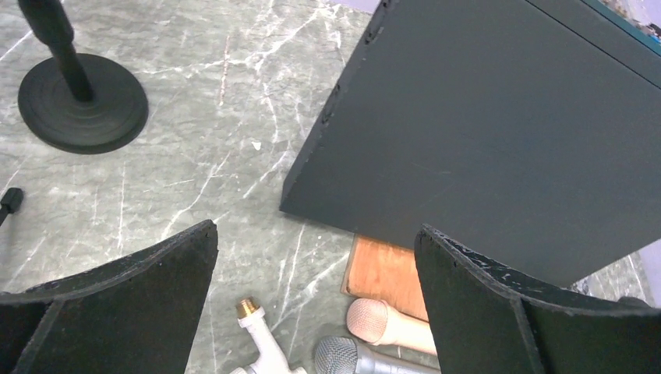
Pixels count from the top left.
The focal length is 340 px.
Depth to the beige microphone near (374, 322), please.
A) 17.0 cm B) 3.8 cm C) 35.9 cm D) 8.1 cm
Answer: C
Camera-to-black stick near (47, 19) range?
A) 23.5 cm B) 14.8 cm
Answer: A
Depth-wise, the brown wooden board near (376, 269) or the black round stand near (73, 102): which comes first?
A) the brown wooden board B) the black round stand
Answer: B
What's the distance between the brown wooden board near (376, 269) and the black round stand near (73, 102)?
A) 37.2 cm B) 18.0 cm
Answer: A
